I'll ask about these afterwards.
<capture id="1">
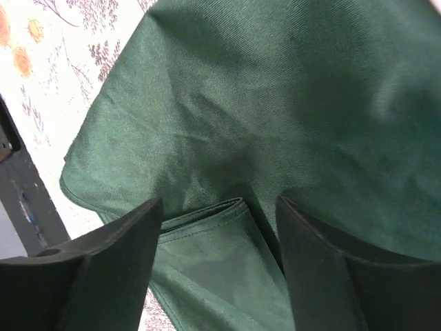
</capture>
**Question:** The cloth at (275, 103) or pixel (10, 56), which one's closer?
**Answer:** the cloth at (275, 103)

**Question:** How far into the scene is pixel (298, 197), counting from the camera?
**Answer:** 146 mm

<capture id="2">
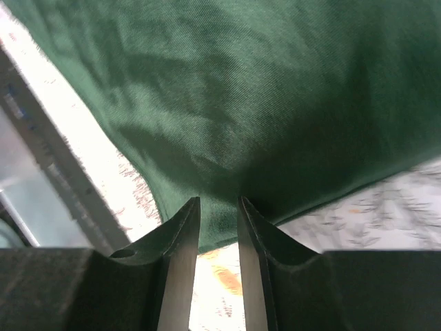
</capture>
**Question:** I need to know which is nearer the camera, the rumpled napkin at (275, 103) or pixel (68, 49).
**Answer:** the rumpled napkin at (275, 103)

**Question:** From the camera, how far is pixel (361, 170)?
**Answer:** 101 mm

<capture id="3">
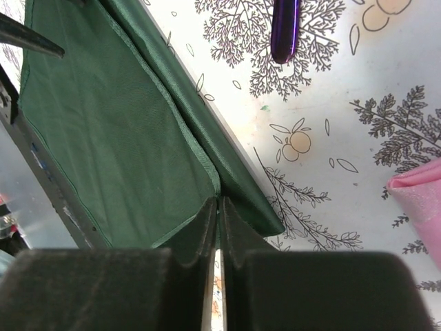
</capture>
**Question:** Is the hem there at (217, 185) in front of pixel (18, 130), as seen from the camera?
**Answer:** yes

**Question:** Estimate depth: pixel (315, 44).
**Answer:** 102 mm

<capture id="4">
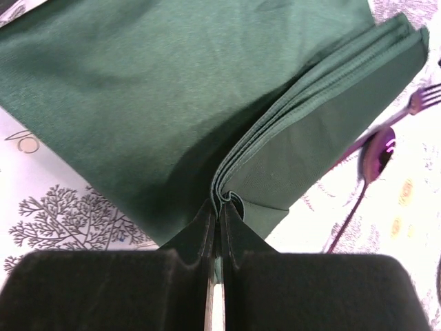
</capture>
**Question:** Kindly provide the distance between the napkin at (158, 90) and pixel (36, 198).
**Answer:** 77 mm

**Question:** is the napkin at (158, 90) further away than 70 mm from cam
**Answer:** yes

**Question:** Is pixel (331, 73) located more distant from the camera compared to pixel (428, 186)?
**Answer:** no

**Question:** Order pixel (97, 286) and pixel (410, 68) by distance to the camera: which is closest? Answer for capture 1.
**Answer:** pixel (97, 286)

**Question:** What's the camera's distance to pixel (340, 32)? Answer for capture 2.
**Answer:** 84 mm

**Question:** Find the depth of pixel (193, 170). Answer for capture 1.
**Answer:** 176 mm

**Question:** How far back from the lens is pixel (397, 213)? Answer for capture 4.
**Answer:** 295 mm

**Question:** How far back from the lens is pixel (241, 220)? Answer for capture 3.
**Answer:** 109 mm

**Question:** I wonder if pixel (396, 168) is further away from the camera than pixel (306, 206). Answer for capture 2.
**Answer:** no

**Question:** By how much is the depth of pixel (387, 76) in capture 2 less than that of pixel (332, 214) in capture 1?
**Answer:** 58 mm

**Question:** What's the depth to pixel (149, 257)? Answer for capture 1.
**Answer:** 124 mm

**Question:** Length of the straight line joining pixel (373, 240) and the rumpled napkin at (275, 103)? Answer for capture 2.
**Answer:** 72 mm

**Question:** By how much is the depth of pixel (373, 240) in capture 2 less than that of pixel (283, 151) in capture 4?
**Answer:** 58 mm

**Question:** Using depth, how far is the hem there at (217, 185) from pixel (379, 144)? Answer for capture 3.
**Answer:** 81 mm

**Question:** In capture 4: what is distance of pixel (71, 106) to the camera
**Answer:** 121 mm

